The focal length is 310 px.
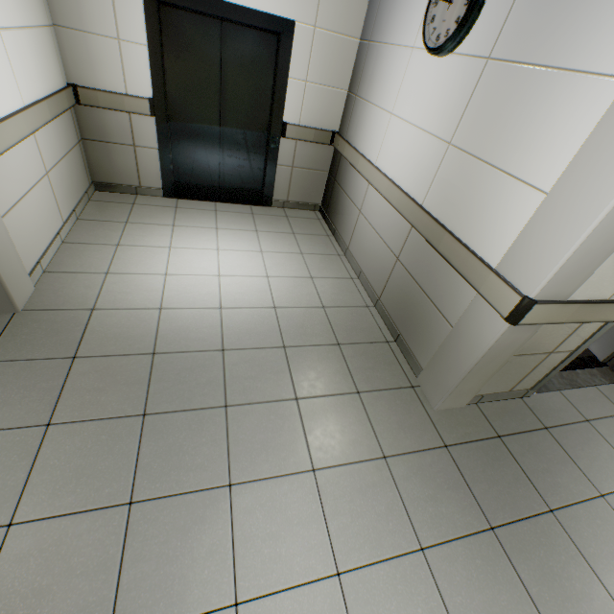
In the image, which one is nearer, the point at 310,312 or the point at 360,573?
the point at 360,573

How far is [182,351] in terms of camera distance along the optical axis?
236 centimetres

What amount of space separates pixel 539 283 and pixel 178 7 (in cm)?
414

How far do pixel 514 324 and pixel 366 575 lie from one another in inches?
61.6

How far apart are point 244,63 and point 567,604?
5.26 m

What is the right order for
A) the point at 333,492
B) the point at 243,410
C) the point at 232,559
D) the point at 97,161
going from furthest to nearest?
1. the point at 97,161
2. the point at 243,410
3. the point at 333,492
4. the point at 232,559

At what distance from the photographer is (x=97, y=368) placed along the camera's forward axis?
212cm

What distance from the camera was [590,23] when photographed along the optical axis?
1.43 meters

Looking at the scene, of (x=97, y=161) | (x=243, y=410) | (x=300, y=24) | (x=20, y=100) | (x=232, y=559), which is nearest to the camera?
(x=232, y=559)

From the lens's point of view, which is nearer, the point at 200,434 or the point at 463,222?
the point at 200,434

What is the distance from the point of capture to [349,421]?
2.20 meters

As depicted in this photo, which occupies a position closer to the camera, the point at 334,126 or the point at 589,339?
the point at 589,339

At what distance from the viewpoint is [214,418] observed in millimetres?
2016

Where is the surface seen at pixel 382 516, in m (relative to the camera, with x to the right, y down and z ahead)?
(0.44, 1.21, 1.78)

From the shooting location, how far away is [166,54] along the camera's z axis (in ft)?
11.0

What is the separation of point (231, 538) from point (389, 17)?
442 cm

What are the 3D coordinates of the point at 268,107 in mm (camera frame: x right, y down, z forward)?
(-495, -2538, 3914)

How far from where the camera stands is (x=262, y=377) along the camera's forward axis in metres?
2.33

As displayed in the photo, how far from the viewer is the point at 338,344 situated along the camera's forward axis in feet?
9.02

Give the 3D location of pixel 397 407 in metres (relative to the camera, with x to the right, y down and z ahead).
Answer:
(0.70, 0.77, 2.37)

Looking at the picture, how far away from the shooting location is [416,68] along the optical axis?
2.61 m

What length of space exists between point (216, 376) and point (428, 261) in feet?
6.20

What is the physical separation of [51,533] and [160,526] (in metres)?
0.48
